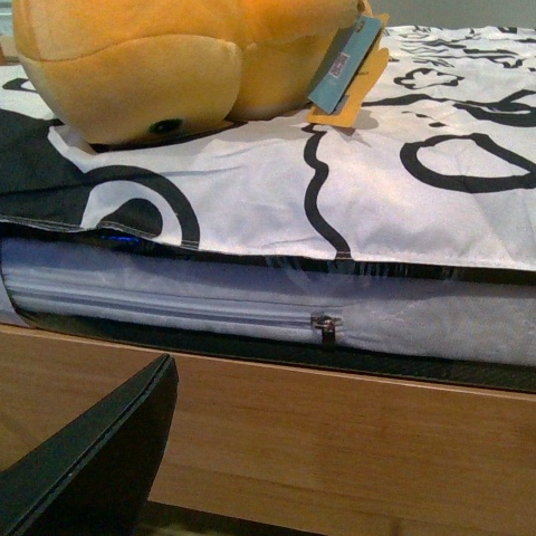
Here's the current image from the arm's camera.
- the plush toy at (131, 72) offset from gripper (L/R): left: 10.4 centimetres
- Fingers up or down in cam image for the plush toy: up
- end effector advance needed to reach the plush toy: 15.8 centimetres
